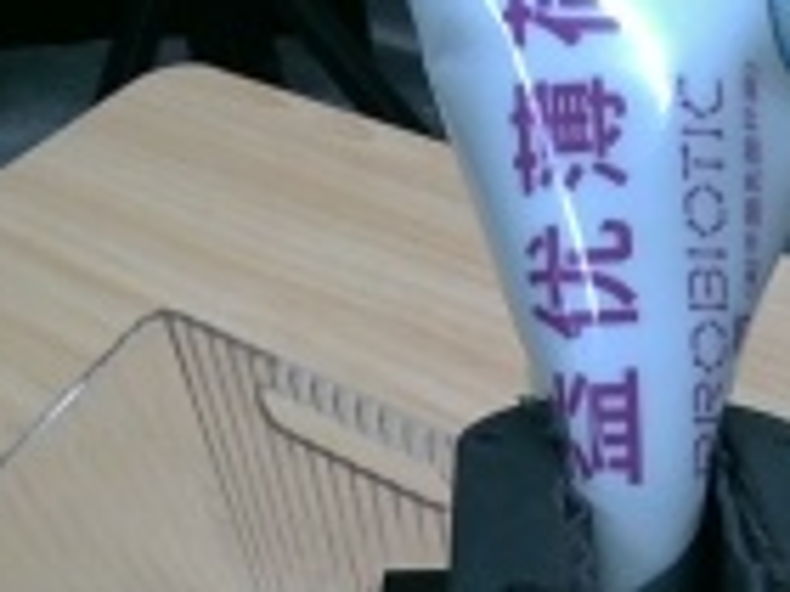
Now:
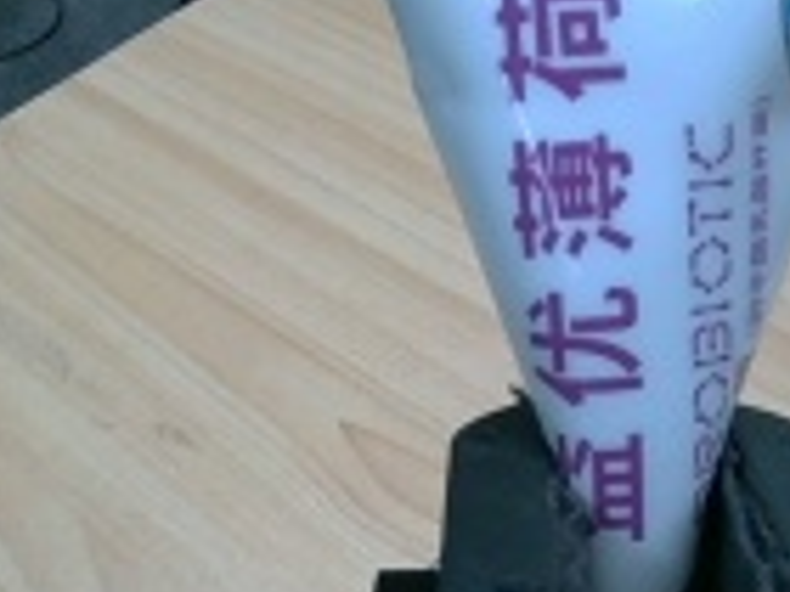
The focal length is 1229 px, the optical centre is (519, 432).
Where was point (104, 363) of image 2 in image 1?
out of view
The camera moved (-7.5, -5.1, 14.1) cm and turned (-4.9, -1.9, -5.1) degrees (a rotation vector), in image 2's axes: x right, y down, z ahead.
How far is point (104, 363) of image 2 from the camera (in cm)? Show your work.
In image 1: out of view, so can't triangulate
Depth: about 29.0 cm
